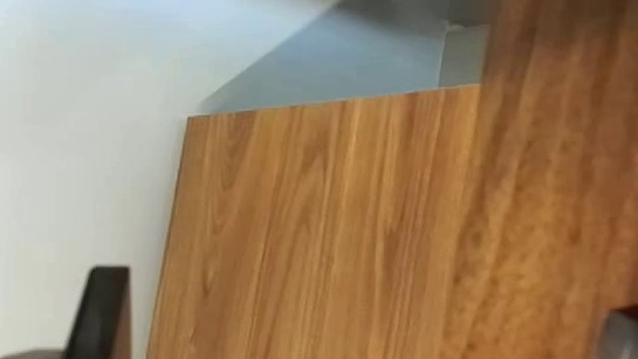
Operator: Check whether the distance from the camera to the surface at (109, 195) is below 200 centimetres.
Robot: Yes
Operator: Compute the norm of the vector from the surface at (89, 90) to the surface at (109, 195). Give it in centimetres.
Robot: 10.8
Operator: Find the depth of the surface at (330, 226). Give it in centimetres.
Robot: 65.5
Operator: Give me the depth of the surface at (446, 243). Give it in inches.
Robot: 21.9
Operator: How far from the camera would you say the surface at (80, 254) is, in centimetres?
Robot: 83.5
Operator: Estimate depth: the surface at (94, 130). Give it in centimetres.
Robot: 84.3
